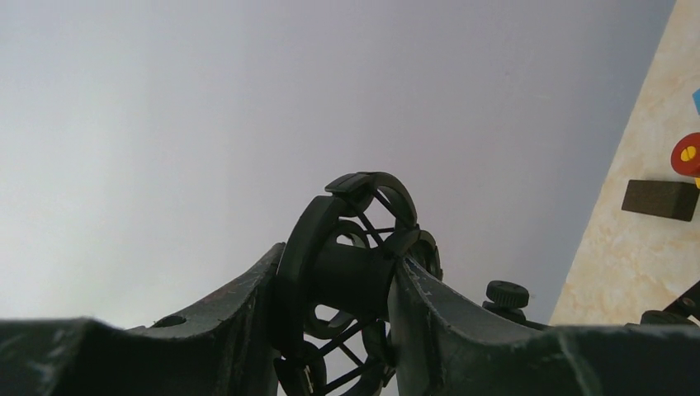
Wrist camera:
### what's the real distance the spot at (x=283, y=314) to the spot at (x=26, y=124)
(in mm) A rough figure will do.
624

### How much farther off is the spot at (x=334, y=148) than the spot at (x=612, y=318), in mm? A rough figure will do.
145

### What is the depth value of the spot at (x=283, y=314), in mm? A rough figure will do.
102

